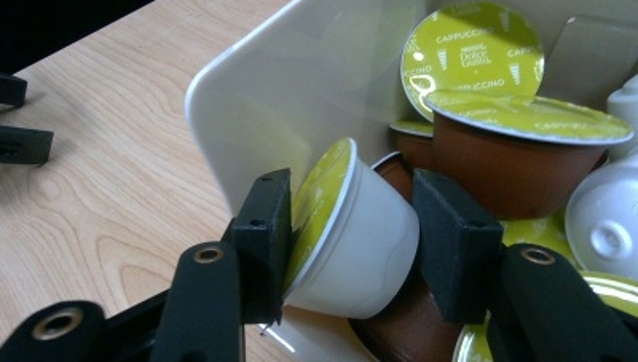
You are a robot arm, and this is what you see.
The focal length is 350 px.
Q: Along the viewing direction, how far away is the brown capsule at <514, 160>?
A: From where the picture was taken, the brown capsule at <514, 160> is about 9.0 cm away.
Q: Is the gap between the camera and point <335, 131> smaller than 6 cm? Write 1 for yes and 0 for no.
A: 0
Q: Could you estimate how far the box wall at <299, 80> is from the camera?
A: The z-distance from the camera to the box wall at <299, 80> is 10.5 cm.
Q: the depth at the white capsule at <361, 247>?
A: The depth of the white capsule at <361, 247> is 7.9 cm.
